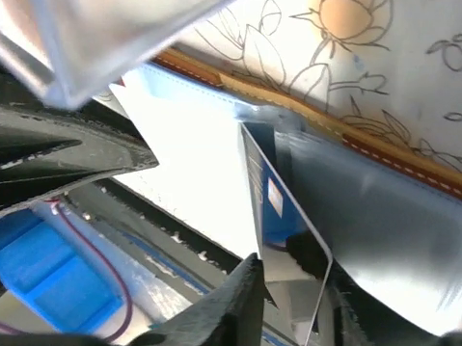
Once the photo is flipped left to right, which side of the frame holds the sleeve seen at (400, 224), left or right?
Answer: left
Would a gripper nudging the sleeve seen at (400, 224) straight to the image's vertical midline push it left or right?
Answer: left
